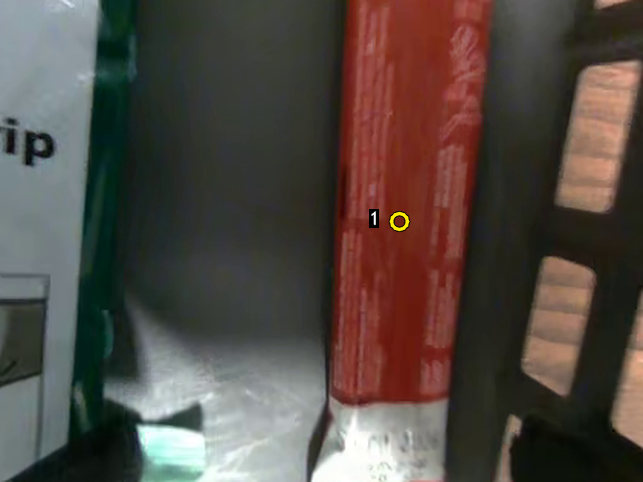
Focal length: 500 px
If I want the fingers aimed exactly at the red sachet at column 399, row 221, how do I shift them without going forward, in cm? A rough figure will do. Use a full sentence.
To point right at the red sachet at column 399, row 221, I need to shift 2cm right and 4cm up.
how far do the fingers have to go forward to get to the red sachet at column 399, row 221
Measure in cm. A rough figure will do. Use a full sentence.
Projected onto the approach axis, the distance from the fingertips to the red sachet at column 399, row 221 comes to 2cm.
